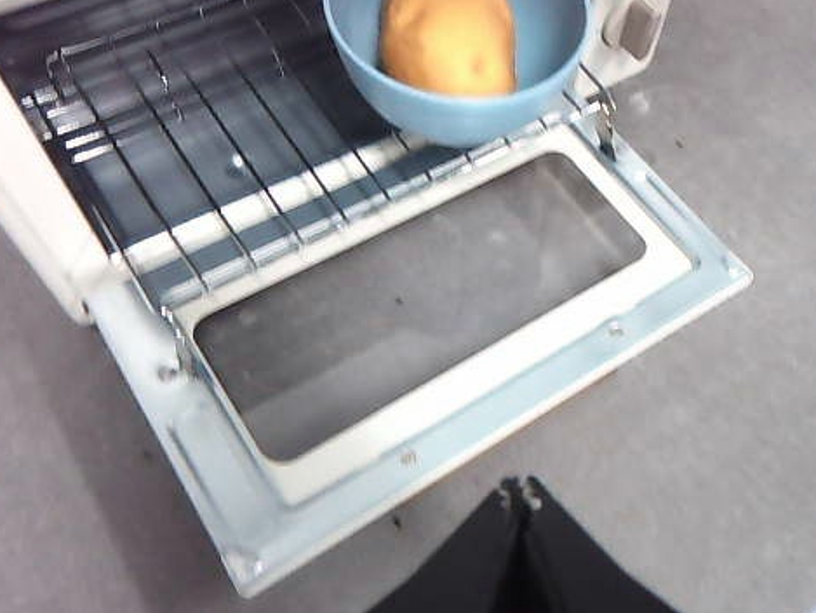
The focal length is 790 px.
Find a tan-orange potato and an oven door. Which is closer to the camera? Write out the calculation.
Tan-orange potato: pixel (449, 23), depth ≈ 35.0 cm
Oven door: pixel (439, 317), depth ≈ 43.5 cm
Comparison: 35.0 < 43.5
Closer to the camera: tan-orange potato
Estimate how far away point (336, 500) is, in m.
0.338
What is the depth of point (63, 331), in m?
0.408
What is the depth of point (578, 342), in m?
0.389
